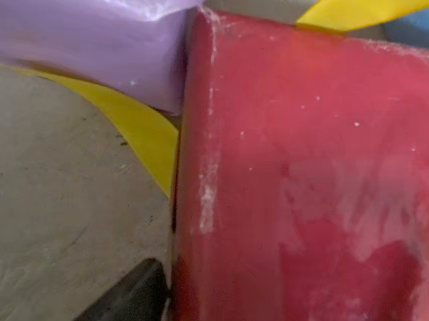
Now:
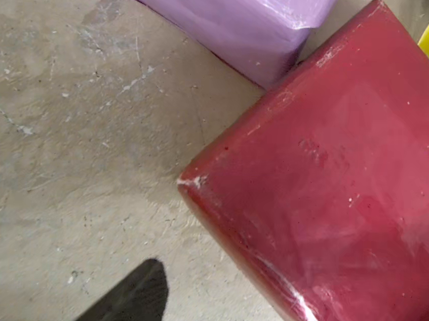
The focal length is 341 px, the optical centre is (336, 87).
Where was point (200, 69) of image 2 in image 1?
out of view
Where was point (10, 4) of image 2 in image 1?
out of view
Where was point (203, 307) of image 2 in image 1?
out of view
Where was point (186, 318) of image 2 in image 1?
out of view
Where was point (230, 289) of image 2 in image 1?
out of view
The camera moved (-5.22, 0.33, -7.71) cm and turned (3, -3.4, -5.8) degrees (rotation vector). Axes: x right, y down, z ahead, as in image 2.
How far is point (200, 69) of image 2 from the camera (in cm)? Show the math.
Same point in image 1: out of view, so can't triangulate
Estimated depth ≈ 21.7 cm
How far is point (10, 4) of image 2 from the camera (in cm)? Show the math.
Same point in image 1: out of view, so can't triangulate
Estimated depth ≈ 18.5 cm
